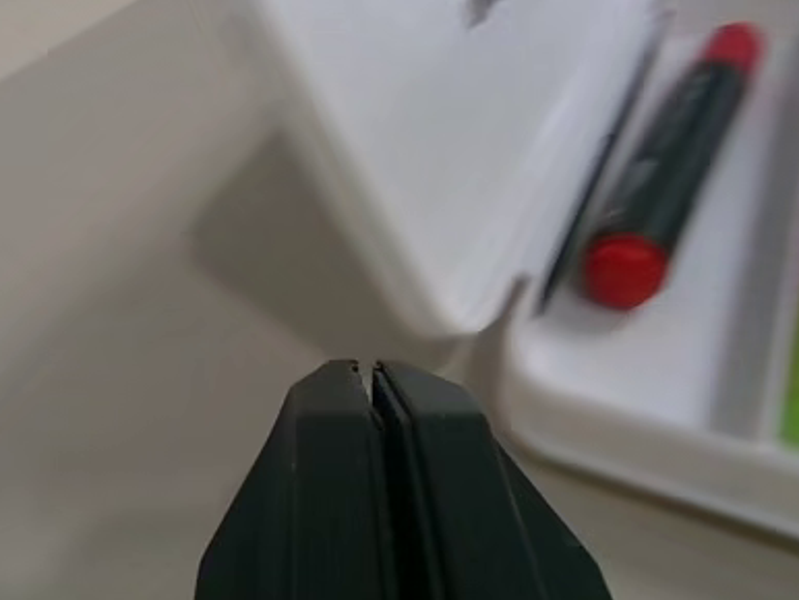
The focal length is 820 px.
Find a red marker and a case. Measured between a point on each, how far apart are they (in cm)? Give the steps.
Red marker: pixel (655, 195), depth ~ 19.0 cm
Case: pixel (462, 11), depth ~ 18.5 cm
Difference in the image plane ~ 6.2 cm
Depth difference = 19.0 - 18.5 = 0.5 cm
Straight-line distance = sqrt(difference in the image plane**2 + depth difference**2) = sqrt(6.2**2 + 0.5**2) = 6.2 cm
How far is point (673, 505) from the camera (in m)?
0.16
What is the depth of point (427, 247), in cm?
16.5
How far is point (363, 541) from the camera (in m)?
0.07
